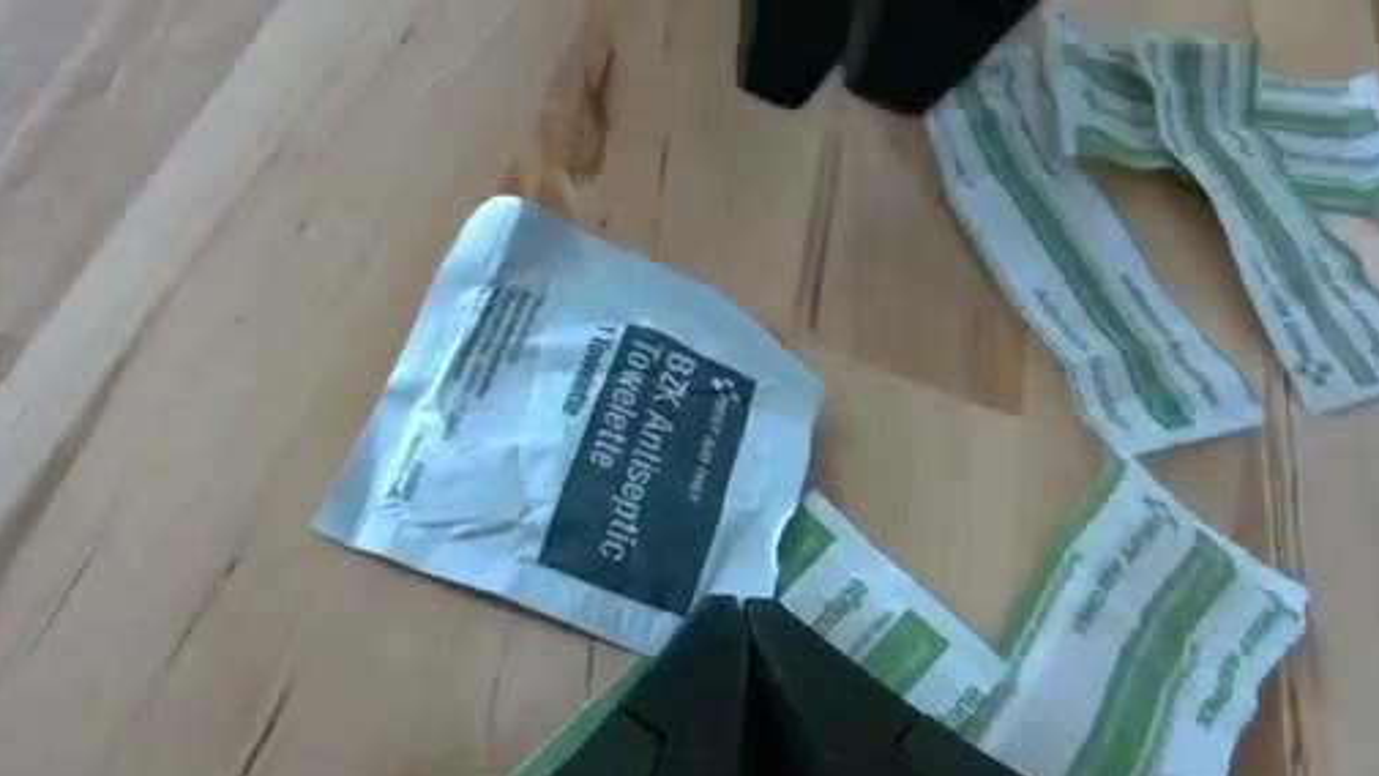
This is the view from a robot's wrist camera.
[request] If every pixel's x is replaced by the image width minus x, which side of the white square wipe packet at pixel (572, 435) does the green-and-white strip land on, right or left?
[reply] left
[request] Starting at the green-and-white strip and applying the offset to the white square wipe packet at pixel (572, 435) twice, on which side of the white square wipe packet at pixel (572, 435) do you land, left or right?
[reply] left
